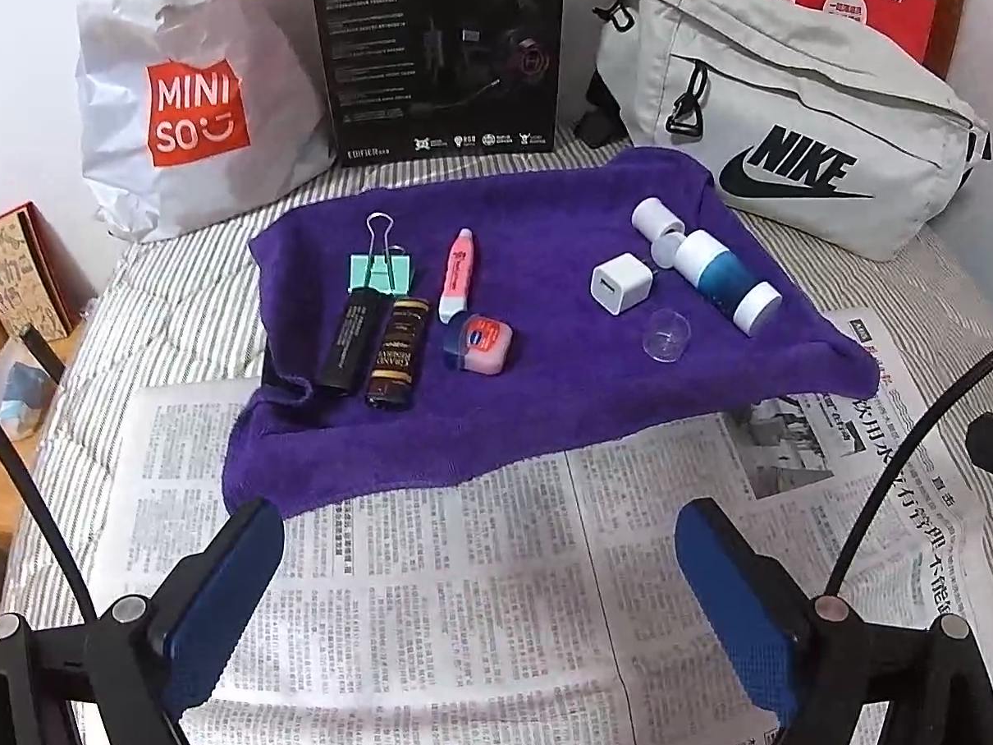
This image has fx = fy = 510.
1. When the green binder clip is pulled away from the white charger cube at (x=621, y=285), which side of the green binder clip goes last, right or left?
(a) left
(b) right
(b)
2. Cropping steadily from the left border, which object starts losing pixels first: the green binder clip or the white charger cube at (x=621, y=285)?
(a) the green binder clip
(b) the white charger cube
(a)
